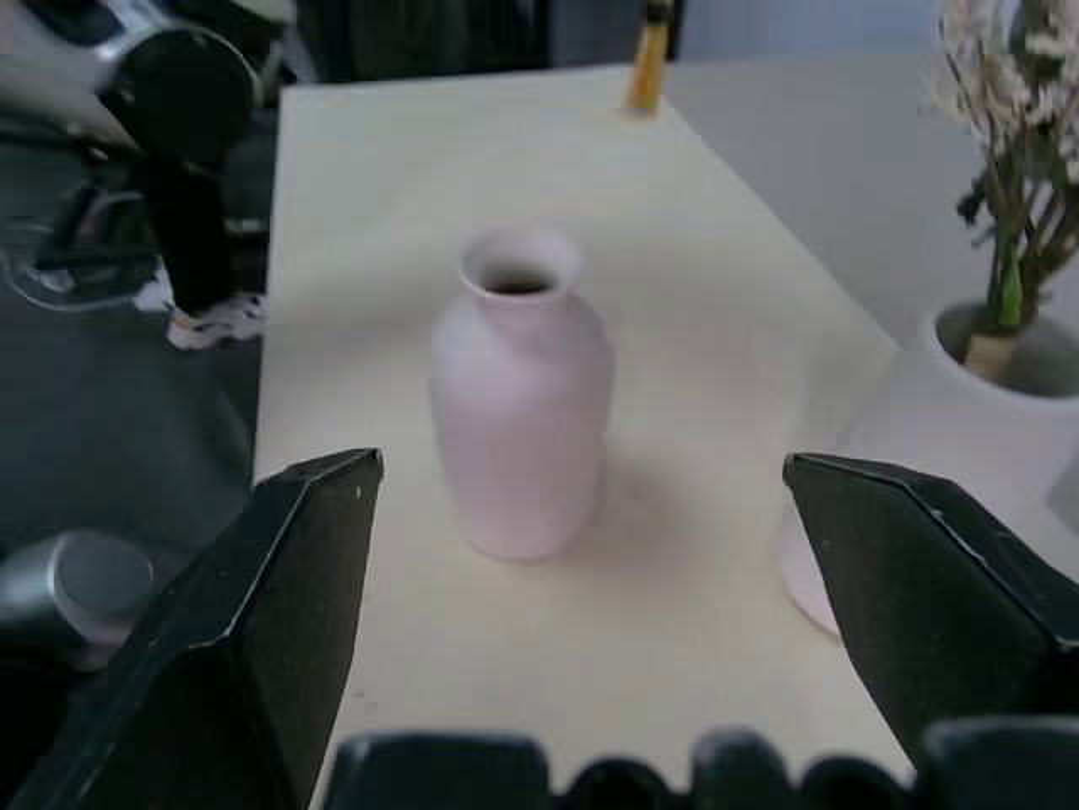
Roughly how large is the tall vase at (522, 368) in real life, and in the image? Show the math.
Real size ≈ 14.2 cm
Edges: (509, 557), (533, 227)
Size in the image = √((533 − 509)² + (557 − 227)²) = 331 px
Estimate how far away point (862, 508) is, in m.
0.08
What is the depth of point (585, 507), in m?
0.30
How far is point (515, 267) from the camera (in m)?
0.26
